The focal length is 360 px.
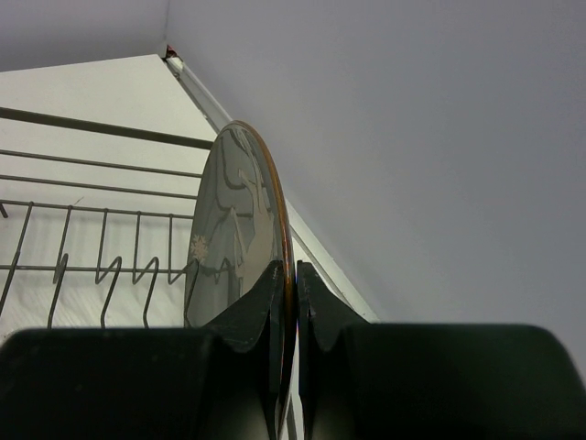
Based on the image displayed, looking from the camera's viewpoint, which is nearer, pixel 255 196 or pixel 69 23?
pixel 255 196

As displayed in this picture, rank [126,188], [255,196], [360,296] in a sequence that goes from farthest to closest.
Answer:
[360,296], [126,188], [255,196]

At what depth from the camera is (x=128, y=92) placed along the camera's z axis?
0.46 m

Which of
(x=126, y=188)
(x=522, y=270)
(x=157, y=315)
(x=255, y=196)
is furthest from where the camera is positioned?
(x=126, y=188)

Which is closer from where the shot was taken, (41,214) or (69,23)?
(41,214)

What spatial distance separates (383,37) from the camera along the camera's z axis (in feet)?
0.98

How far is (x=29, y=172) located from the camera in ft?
1.16

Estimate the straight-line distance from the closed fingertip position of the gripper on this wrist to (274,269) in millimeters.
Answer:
19

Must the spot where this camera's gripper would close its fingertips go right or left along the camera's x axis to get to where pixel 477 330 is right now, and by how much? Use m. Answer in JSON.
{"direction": "right", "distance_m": 0.018}

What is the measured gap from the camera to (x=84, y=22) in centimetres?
46.1

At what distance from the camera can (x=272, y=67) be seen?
0.41 meters

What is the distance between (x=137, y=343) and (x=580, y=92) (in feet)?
0.93

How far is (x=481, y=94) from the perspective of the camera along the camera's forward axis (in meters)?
0.26

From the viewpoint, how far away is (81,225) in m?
0.34

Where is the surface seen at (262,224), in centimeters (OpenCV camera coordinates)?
(-1.4, 0.3, 18.4)

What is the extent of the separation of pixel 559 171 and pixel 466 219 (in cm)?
7.9

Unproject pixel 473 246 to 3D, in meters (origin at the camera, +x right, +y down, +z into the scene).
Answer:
(0.159, 0.024, 0.311)

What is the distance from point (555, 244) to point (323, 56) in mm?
257

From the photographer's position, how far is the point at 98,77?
455 millimetres

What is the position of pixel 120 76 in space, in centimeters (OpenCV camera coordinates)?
(-22.2, -18.6, 47.0)

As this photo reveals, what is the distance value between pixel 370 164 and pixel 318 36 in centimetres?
13.5

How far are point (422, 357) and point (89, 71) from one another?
537mm

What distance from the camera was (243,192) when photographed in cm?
20.3

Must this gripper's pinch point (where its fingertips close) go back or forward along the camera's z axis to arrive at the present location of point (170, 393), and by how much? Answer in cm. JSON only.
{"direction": "back", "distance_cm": 11.5}

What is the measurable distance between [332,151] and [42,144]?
30.7cm

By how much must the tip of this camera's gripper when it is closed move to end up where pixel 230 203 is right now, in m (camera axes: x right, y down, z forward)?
(-0.036, -0.030, 0.070)

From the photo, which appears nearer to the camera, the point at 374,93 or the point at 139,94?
the point at 374,93
